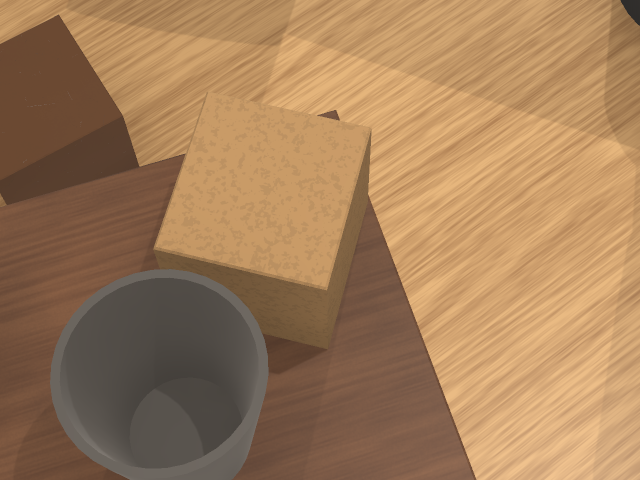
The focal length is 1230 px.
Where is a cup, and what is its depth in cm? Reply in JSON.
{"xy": [161, 377], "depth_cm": 45.6}
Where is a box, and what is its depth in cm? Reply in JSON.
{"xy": [270, 211], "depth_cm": 42.2}
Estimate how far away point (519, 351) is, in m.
0.54
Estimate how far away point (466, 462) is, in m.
0.45
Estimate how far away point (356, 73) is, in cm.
59.6
